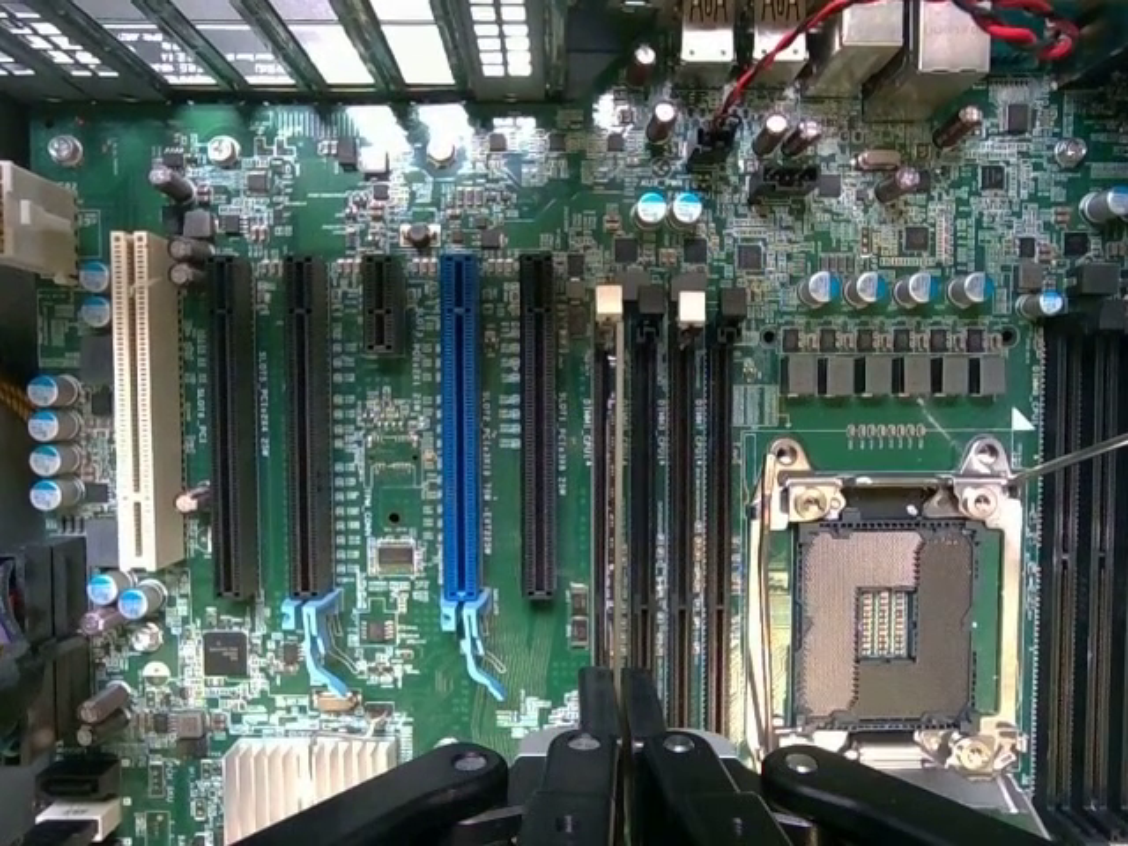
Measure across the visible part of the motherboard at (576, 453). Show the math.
True size ≈ 27.1 cm
Edges: (33, 465), (1039, 444)
Apparent size = √((1039 - 33)² + (465 - 444)²) = 1006 px
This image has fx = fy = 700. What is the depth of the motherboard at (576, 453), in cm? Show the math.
Distance = focal length · true size / apparent size = 700 · 27.1 / 1006 = 18.9 cm
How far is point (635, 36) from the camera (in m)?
0.179
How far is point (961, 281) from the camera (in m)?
0.184
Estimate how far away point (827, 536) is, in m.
0.190
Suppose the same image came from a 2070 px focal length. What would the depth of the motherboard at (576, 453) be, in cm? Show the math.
Distance = focal length · true size / apparent size = 2070 · 27.1 / 1006 = 55.8 cm
